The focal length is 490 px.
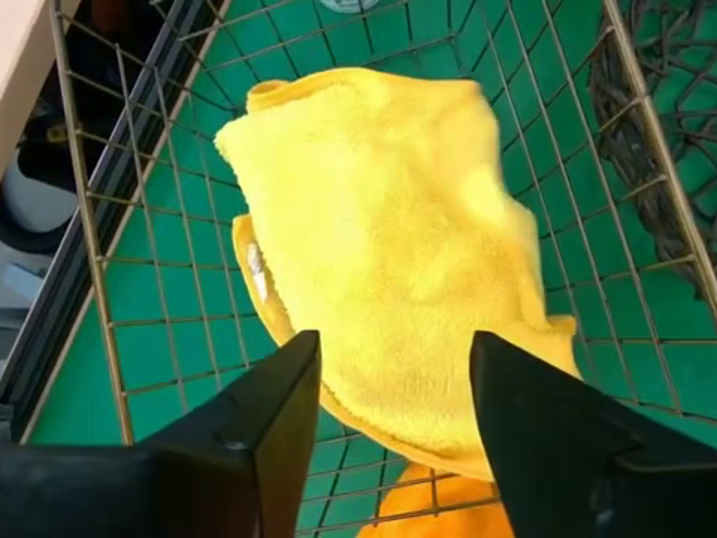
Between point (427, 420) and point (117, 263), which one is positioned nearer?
point (427, 420)

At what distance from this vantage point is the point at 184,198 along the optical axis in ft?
1.09

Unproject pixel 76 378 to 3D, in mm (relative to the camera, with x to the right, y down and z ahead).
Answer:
(-197, 77, 328)

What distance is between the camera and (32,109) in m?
0.35

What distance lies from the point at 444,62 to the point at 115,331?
0.940ft

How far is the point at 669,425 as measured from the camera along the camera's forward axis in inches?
10.59

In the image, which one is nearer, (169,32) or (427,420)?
(427,420)

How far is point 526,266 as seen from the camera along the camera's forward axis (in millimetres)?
257

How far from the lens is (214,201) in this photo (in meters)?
0.33

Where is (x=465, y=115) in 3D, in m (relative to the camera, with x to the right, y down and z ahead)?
(0.060, -0.087, 0.277)

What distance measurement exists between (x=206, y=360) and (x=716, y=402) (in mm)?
300

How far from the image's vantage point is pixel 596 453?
0.198 ft

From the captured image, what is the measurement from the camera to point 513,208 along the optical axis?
0.25m

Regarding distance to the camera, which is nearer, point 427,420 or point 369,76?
point 427,420

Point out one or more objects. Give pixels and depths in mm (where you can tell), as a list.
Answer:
- copper wire basket (144, 329)
- yellow towel (381, 256): 287 mm

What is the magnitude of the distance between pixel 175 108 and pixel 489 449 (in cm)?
32.6

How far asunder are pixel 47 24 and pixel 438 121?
29.2 centimetres

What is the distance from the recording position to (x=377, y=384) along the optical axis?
10.57 inches
